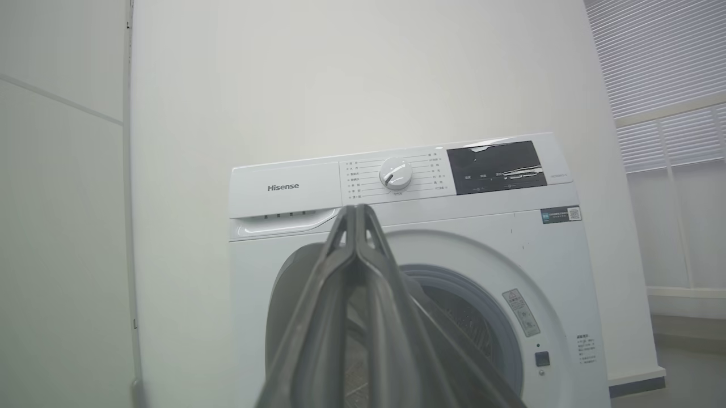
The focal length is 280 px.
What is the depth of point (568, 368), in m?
0.430
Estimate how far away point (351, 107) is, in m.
1.104
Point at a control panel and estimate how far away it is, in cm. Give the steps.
Position in the image: (397, 175)
Endpoints: (229, 202), (565, 163)
Size in the image = sqrt((565 - 229)**2 + (202 - 163)**2) = 338 px
Physical size ~ 59.3 cm
Distance from the camera = focal length * physical size / size in the image = 280 * 59.3 / 338 = 49.1 cm
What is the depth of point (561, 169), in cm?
47.4
